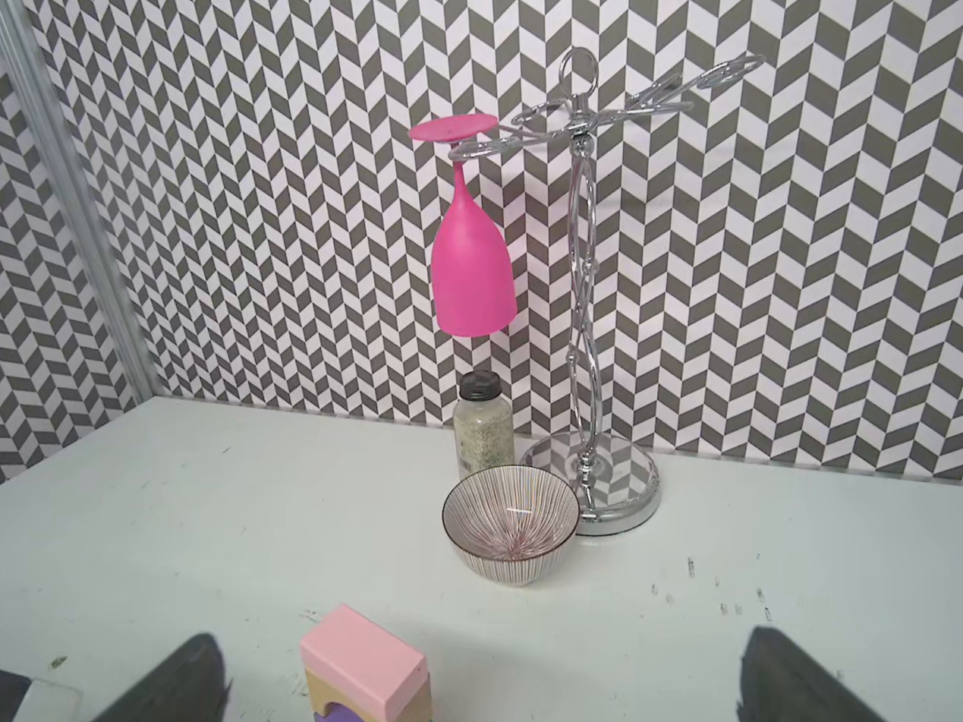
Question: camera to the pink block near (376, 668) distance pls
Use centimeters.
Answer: 24.2 cm

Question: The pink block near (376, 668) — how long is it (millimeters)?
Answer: 61 mm

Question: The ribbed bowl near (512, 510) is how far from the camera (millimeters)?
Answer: 461 mm

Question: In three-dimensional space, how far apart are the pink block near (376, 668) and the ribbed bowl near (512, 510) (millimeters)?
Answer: 235 mm

